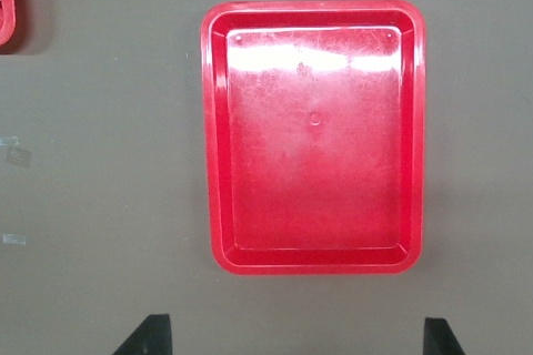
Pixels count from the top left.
**Question:** Report the depth value at the tray at (x=315, y=146). No need to be exact. Use a full sentence.
**Answer:** The camera's distance to the tray at (x=315, y=146) comes out to 55 cm.

**Question:** With a tolerance of 2.7 cm, is the gripper pointed at the tray at (x=315, y=146)?
**Answer:** no

